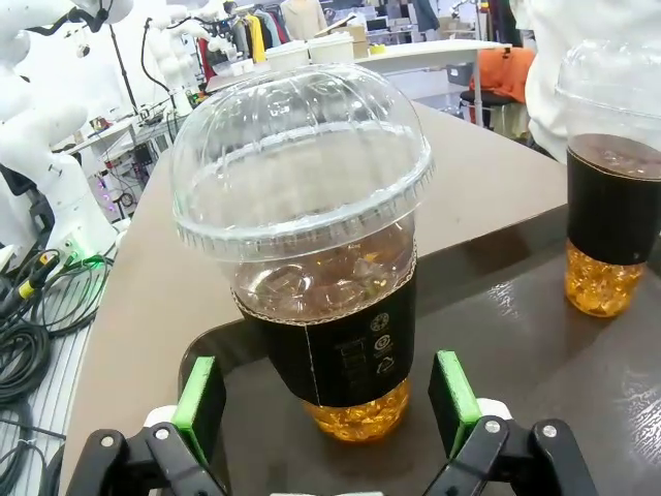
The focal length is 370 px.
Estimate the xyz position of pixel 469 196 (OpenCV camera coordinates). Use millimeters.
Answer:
(151, -67, 388)

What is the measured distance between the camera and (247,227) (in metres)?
0.084

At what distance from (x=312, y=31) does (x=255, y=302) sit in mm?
4674

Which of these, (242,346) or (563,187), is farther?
(563,187)

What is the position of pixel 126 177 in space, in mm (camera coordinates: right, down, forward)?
(-1705, -673, 2738)

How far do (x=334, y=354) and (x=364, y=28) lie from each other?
6.401 feet

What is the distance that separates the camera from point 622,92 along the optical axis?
0.424ft

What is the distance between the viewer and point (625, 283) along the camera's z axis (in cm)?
19.1

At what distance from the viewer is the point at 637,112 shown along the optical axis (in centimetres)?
12.6

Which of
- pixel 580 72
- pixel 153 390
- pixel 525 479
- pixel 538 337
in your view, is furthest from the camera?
pixel 153 390

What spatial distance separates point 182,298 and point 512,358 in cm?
28.8

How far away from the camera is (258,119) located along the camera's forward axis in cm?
8.5

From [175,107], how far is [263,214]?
8.085ft

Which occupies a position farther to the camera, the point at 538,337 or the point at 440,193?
the point at 440,193

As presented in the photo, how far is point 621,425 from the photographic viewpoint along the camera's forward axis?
0.151 meters

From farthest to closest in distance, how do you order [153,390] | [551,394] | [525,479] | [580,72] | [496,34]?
[496,34], [153,390], [551,394], [580,72], [525,479]

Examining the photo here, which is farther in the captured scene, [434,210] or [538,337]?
[434,210]

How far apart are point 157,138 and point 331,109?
2.615m

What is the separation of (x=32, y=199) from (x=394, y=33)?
6.436 meters

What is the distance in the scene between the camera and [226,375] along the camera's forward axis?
0.246 meters

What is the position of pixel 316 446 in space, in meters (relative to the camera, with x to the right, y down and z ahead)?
(-0.009, 0.106, 0.193)

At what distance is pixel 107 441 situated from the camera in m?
0.080

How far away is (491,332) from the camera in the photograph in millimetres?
233
